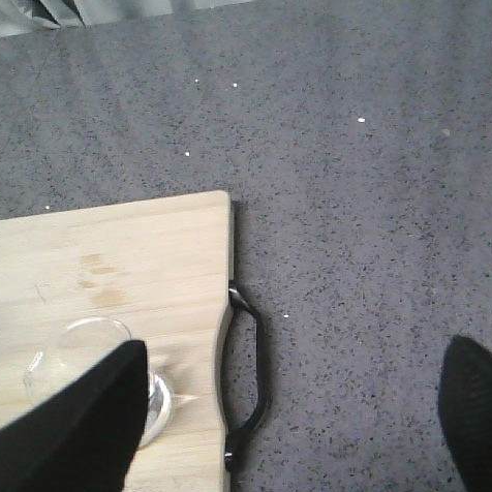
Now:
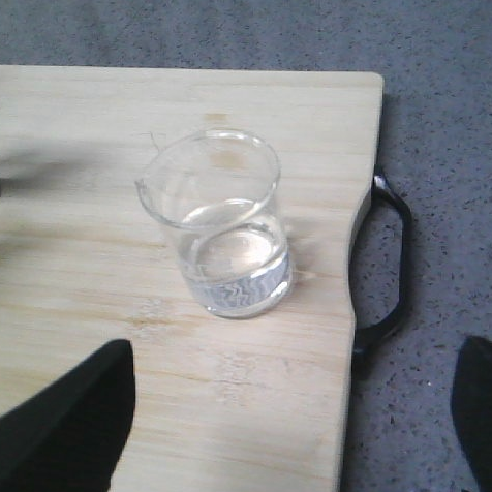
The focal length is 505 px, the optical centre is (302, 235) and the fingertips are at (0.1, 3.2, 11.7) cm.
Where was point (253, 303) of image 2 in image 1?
[143, 436]
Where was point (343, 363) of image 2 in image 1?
[218, 469]
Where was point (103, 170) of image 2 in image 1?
out of view
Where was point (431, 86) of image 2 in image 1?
[272, 187]
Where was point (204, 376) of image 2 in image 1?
out of view
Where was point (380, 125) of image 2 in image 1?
[233, 236]
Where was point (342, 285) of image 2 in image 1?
[212, 401]
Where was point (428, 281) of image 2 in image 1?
[282, 372]
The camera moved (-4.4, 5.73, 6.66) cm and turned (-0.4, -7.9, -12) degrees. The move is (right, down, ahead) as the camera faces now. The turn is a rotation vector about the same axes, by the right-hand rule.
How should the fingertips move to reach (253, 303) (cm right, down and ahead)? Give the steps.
Match in image 1: (143, 436)
Lens distortion: small
With the camera's turn undone = (143, 436) rotated by (0.4, 7.9, 12) degrees = (181, 396)
Disparity in y = 396 - 303 = 93 px
Pixels from centre = 396 - 235 = 161 px
Depth = (focal length * move down - pixels from centre * move ahead) / disparity = (505 * 5.73 - 161 * 6.66) / 93 = (2893.65 - 1072.26) / 93 = 1821.39 / 93 = 19.6 cm
Right of the camera = (x - centre x) * depth / focal length = (253 - 302) * 19.6 / 505 = -1.9 cm
Down from the camera = (y - centre y) * depth / focal length = (303 - 235) * 19.6 / 505 = 2.6 cm
From the fingertips = (right, down, depth) - fingertips = (-1.9, 2.6, 19.6) - (0.1, 3.2, 11.7) = (-2.0, -0.6, 7.9) cm
Between the fingers? no
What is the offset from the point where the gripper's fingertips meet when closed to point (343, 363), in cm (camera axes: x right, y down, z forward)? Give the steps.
Match in image 1: (218, 469)
Lens distortion: small
With the camera's turn undone = (218, 469) rotated by (0.4, 7.9, 12) degrees = (243, 445)
Disparity in x = 243 - 343 = -100 px
Pixels from centre = 243 - 302 = -59 px
Depth = (focal length * move right - pixels from centre * move ahead) / disparity = (505 * (-4.4) - (-59) * 6.66) / (-100) = (-2222 - (-392.94)) / (-100) = -1829.06 / (-100) = 18.3 cm
Right of the camera = (x - centre x) * depth / focal length = (343 - 302) * 18.3 / 505 = 1.5 cm
Down from the camera = (y - centre y) * depth / focal length = (363 - 235) * 18.3 / 505 = 4.6 cm
From the fingertips = (right, down, depth) - fingertips = (1.5, 4.6, 18.3) - (0.1, 3.2, 11.7) = (1.4, 1.4, 6.6) cm
Between the fingers? no
